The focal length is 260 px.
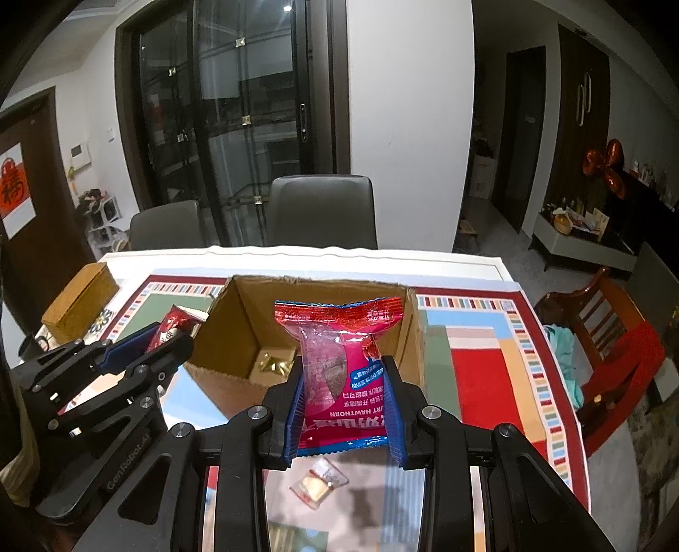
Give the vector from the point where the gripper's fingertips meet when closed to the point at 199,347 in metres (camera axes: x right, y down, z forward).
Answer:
(-0.156, 0.023, 0.118)

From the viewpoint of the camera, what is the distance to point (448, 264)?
591mm

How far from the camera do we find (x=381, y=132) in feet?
3.46

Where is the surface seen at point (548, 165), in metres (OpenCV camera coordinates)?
(1.800, -1.112, 1.566)

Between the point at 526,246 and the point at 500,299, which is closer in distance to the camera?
the point at 500,299

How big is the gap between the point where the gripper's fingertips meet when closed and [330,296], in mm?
193

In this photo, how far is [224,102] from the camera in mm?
1076

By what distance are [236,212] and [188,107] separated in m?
0.81

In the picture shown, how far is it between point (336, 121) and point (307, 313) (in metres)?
1.25

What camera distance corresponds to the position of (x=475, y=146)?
2.67m

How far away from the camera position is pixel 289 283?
0.32 m

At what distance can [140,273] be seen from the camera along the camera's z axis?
622mm

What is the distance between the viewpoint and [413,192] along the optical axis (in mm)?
1231

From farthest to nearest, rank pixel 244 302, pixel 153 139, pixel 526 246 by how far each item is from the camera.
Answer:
1. pixel 526 246
2. pixel 153 139
3. pixel 244 302

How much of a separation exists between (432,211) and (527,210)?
1631mm

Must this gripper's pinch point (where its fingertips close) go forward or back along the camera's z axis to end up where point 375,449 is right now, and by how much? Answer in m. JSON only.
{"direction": "forward", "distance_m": 0.156}

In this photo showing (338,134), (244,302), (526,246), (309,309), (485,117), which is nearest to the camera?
(309,309)

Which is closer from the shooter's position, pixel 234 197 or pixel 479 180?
pixel 234 197

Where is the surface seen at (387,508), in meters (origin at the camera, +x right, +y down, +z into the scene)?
(0.051, 0.251, 0.224)

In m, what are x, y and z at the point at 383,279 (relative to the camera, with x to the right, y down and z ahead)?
(0.086, -0.028, 0.555)

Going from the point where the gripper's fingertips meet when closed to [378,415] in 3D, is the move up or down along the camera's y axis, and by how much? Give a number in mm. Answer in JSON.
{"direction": "down", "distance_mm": 18}

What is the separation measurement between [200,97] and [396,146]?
1182mm

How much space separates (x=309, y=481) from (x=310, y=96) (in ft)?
4.73

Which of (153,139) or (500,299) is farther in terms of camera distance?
(153,139)

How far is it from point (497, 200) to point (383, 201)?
2.42m

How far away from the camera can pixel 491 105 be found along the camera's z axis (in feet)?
7.57

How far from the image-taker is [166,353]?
123 mm
